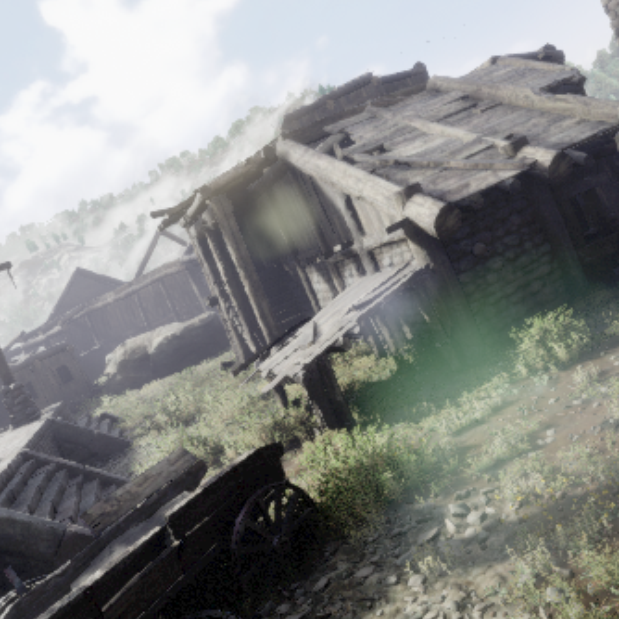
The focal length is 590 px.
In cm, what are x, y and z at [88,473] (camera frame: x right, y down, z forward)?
(-431, 313, 1207)

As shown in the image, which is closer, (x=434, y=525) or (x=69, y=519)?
(x=434, y=525)

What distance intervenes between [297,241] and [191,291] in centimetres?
2181

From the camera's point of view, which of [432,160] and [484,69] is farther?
[484,69]

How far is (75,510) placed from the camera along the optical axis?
9.83 meters

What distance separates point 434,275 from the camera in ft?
33.3

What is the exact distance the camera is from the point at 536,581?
4.61 meters

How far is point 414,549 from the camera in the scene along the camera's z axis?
5.69 meters

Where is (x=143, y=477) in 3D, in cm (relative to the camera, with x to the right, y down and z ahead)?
(-205, 204, 767)

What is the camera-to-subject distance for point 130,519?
23.7 feet

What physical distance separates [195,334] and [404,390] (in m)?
19.4

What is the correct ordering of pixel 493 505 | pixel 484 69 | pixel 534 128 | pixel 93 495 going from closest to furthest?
1. pixel 493 505
2. pixel 93 495
3. pixel 534 128
4. pixel 484 69

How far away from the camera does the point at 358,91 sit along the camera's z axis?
25560 millimetres

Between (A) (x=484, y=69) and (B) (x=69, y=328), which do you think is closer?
(A) (x=484, y=69)

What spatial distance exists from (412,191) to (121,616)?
743 cm

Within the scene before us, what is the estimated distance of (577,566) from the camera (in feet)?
14.8

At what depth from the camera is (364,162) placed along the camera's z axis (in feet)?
40.3

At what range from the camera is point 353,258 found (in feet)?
44.6

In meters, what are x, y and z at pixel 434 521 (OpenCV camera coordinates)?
(1.24, 2.06, 6.03)

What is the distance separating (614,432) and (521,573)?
1999 mm

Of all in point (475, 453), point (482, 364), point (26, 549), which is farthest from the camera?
point (482, 364)

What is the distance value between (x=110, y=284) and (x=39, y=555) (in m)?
44.1

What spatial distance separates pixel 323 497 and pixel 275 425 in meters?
3.36
